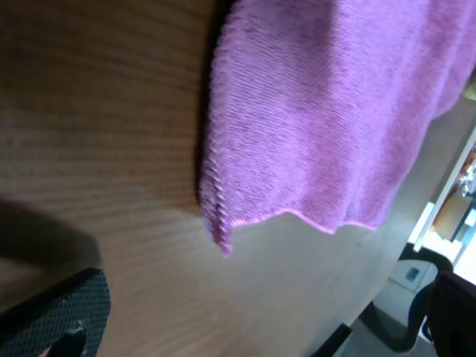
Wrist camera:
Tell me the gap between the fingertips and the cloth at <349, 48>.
93mm
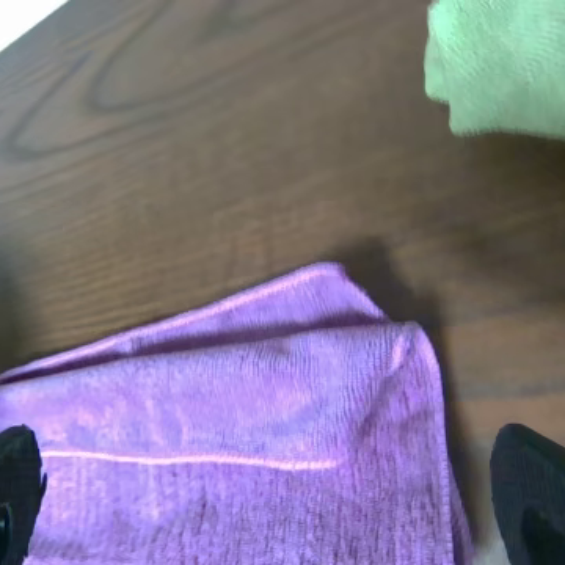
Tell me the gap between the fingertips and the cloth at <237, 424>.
123mm
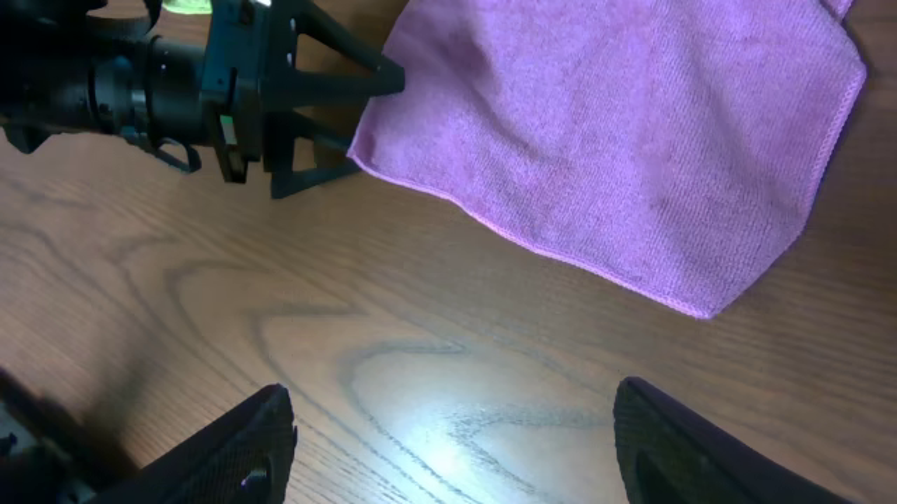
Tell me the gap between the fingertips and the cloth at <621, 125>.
232mm
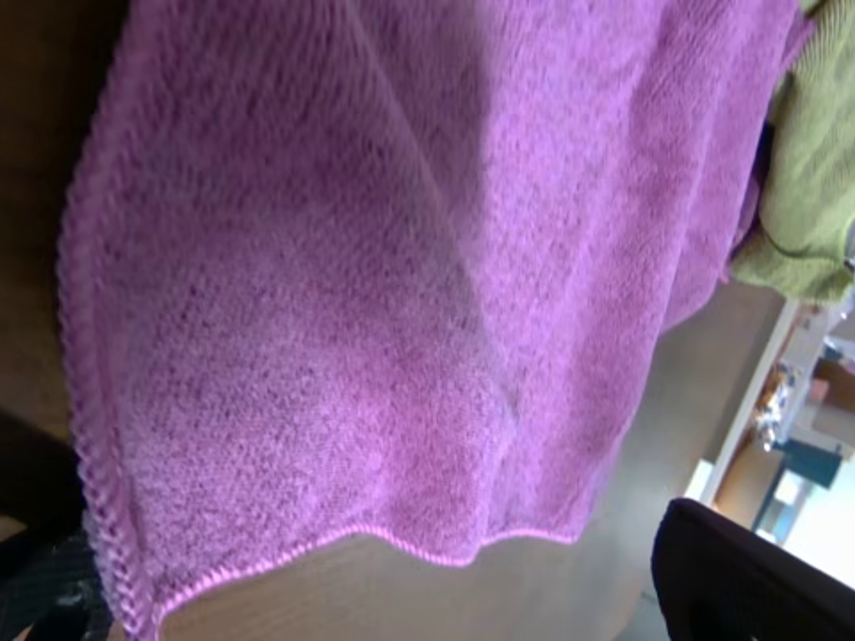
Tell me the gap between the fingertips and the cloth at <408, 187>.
58mm
